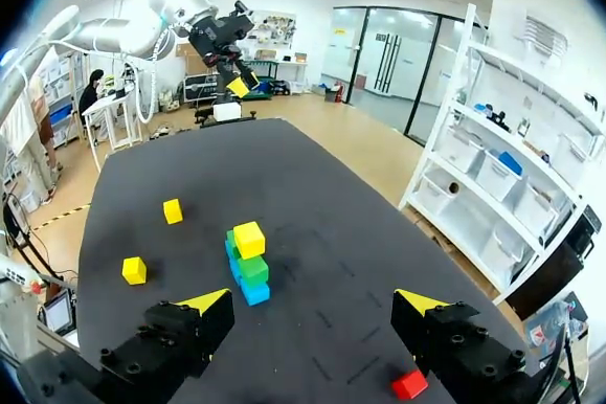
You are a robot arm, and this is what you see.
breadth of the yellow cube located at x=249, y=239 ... 32 mm
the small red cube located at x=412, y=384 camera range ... 193 mm
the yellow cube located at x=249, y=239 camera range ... 248 mm
